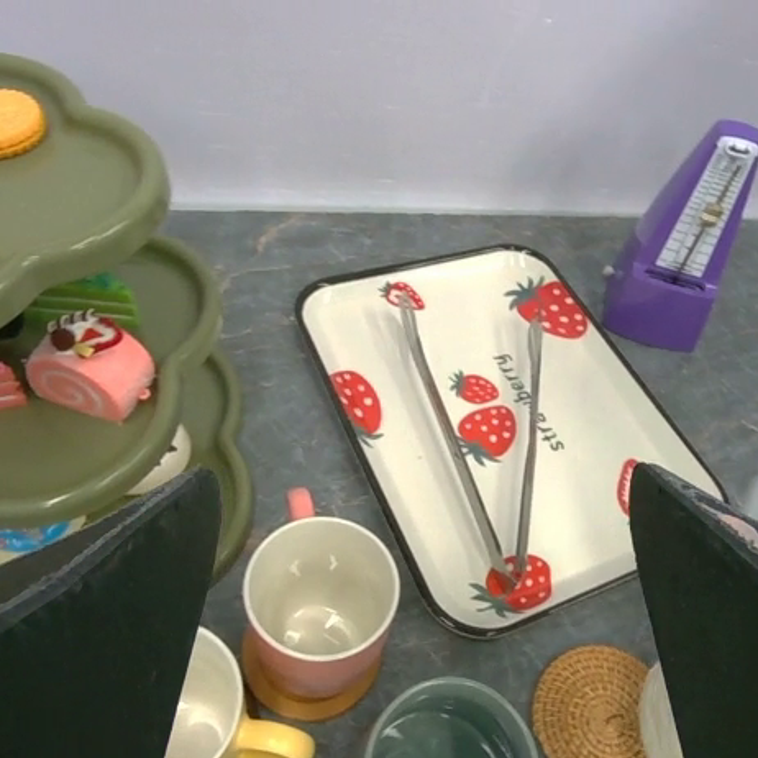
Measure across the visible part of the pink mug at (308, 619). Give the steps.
True size ≈ 9.7 cm
Endpoints: (270, 683), (363, 528)
Size in the image = √((363 - 270)² + (683 - 528)²) = 181 px
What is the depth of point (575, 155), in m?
0.767
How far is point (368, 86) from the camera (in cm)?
66.9
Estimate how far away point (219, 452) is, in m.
0.530
